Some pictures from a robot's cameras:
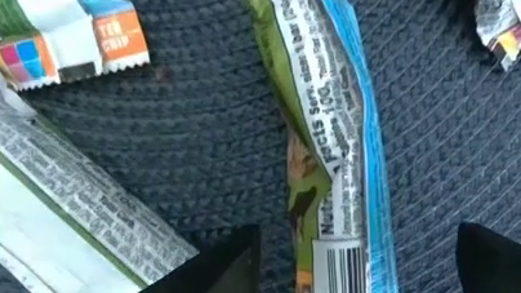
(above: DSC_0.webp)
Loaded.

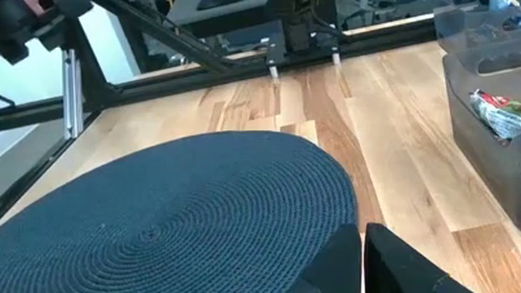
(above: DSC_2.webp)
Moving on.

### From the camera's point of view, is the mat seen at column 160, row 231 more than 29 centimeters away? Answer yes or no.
yes

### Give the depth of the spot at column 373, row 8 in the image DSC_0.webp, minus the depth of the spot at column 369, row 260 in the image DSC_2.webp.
3.8 centimeters

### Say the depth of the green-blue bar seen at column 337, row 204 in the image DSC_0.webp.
9.1 centimeters

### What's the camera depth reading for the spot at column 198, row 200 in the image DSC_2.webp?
41.5 centimeters

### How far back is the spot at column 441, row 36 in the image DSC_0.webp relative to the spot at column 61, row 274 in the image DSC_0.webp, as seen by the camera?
2.0 centimeters

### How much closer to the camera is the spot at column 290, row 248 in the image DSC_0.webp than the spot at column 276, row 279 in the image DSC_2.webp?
17.1 centimeters

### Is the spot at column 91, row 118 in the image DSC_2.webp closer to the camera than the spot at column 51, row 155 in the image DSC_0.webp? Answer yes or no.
no

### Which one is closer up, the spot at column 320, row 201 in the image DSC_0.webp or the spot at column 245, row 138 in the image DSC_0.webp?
the spot at column 320, row 201 in the image DSC_0.webp

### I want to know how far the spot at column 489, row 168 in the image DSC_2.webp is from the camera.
31.0 centimeters

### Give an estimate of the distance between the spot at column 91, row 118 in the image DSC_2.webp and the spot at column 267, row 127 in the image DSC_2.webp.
36.4 centimeters

